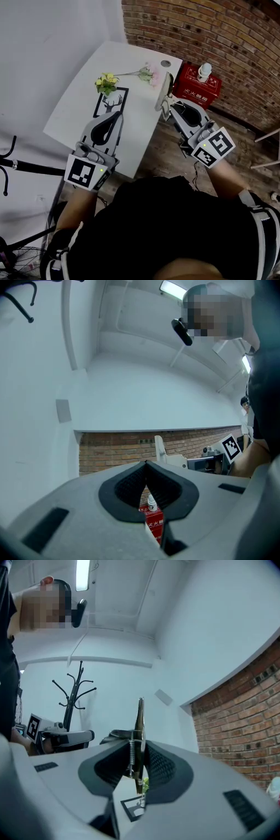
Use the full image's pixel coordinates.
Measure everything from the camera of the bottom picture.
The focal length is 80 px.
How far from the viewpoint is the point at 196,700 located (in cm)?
83.4

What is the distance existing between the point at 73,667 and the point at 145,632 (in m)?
1.596

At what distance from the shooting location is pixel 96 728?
0.728 m

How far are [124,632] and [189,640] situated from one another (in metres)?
1.341

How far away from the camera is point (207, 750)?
24.41 inches

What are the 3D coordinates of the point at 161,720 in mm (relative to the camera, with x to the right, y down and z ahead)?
(252, 238, 946)

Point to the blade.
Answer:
(139, 721)

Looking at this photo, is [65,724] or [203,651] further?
[203,651]

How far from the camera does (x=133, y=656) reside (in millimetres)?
1186

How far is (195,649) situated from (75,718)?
1377 millimetres

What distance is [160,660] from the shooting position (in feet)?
3.899

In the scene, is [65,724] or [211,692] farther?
[211,692]

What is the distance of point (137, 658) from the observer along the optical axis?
1199 mm

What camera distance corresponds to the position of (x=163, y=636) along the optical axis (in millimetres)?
1233

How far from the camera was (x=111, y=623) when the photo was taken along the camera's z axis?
54.87 inches

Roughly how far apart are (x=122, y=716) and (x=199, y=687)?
78.4 cm

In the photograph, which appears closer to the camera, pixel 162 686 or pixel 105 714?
pixel 105 714

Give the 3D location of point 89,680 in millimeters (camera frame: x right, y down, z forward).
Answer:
(-615, -237, 907)
